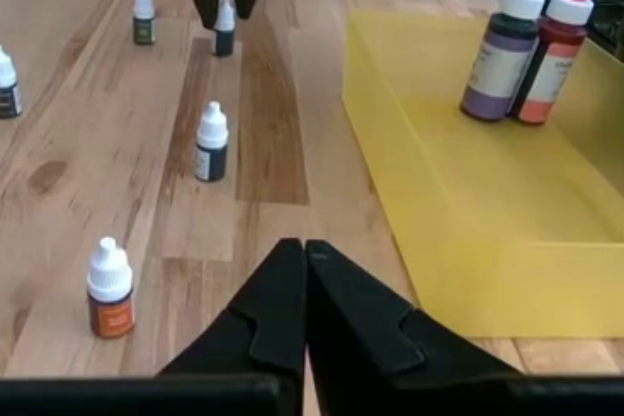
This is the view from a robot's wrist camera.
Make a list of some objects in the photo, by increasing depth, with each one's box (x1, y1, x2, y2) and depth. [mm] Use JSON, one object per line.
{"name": "small white-capped dropper bottle", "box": [87, 236, 134, 338], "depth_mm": 225}
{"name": "small white-capped dropper bottle", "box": [194, 102, 230, 182], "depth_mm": 321}

